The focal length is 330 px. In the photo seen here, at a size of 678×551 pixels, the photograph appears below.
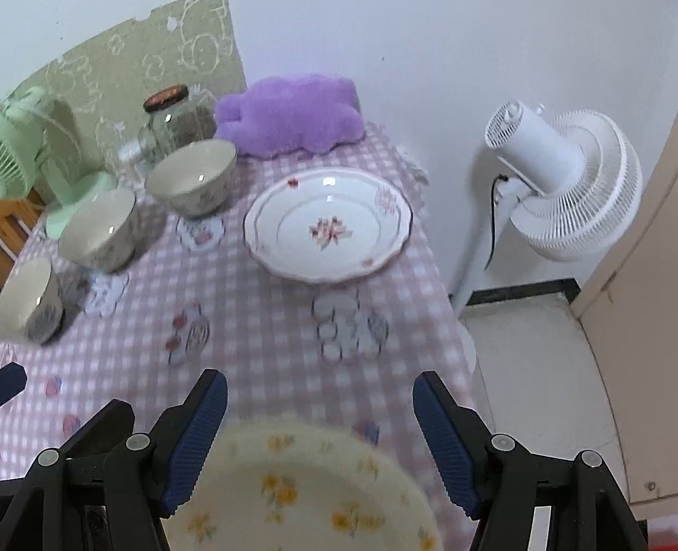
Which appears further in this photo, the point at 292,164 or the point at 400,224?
the point at 292,164

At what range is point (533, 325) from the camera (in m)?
1.058

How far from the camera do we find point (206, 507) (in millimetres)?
174

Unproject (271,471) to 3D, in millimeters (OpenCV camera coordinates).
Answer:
(-44, 131, 191)

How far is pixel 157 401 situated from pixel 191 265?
16.2 centimetres

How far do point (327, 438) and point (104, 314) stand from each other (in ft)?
0.994

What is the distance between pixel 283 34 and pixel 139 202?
1.141 ft

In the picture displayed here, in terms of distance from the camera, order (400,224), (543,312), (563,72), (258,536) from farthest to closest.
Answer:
1. (543,312)
2. (563,72)
3. (400,224)
4. (258,536)

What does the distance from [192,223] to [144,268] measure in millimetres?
88

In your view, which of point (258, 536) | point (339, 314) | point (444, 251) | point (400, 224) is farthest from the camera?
point (444, 251)

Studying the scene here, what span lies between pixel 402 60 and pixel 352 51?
0.084 m

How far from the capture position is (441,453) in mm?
84

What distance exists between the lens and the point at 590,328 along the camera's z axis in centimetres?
96.8

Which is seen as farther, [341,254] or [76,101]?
[76,101]

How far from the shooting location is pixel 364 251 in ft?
1.107

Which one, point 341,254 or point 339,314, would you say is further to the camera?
point 341,254

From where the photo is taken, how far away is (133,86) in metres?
0.416

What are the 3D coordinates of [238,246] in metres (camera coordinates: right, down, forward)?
(-0.115, -0.034, 0.365)

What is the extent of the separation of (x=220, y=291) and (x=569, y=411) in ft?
3.732

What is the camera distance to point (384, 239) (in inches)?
13.15

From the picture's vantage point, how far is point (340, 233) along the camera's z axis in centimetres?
35.9

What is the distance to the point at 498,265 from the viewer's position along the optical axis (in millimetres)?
951

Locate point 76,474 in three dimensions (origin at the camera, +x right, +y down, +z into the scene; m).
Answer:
(-0.072, 0.054, 0.056)
